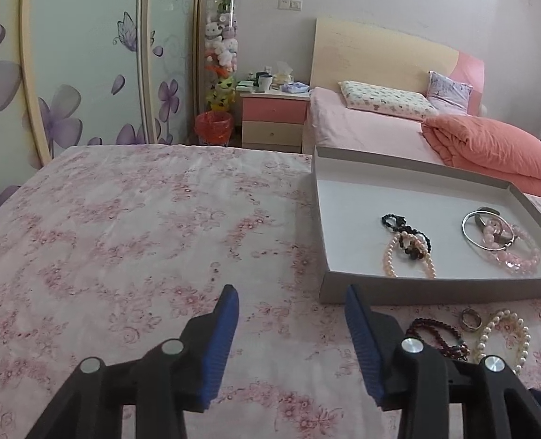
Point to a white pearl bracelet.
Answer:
(505, 338)

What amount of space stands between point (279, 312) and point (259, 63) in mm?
2174

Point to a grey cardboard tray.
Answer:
[448, 289]

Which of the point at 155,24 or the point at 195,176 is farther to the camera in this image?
the point at 155,24

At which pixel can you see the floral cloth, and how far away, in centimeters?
(130, 244), 23.9 centimeters

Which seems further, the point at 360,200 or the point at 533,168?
the point at 533,168

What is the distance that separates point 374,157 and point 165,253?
0.883 ft

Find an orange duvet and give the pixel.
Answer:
(491, 146)

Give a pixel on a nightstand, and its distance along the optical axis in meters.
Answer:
(275,113), 1.858 meters

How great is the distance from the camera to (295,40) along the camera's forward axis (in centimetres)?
184.9

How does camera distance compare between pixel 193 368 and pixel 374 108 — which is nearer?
pixel 193 368

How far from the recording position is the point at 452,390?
57 mm

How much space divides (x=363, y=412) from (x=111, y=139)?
1324mm

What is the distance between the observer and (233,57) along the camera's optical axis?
180.7cm

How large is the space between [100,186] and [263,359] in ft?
0.94

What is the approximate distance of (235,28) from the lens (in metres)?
1.69

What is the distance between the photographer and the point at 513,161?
94.1cm

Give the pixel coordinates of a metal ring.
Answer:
[472,319]

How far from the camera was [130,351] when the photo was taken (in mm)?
160

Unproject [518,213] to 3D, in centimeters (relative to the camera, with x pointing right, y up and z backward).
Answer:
(36.4, 0.9, -30.8)

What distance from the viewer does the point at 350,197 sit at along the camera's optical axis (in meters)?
0.32

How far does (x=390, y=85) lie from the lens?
6.267ft

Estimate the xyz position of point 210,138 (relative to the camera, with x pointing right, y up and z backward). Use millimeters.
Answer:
(-412, 545, -1869)
